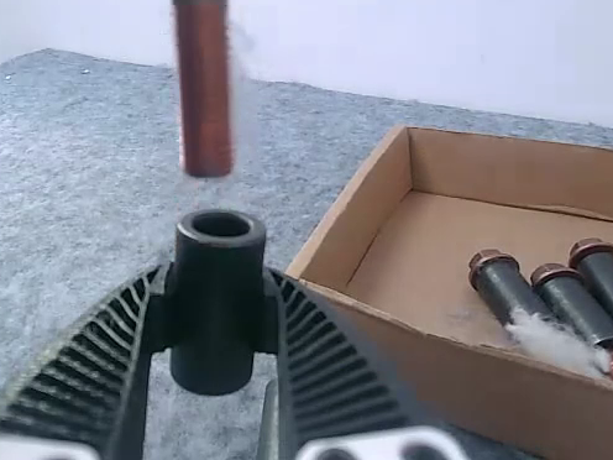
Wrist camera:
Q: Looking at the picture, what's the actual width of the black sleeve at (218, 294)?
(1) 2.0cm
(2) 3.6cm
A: 1
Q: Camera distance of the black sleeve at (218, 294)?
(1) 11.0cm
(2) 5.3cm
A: 1
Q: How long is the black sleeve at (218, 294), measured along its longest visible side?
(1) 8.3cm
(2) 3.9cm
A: 2
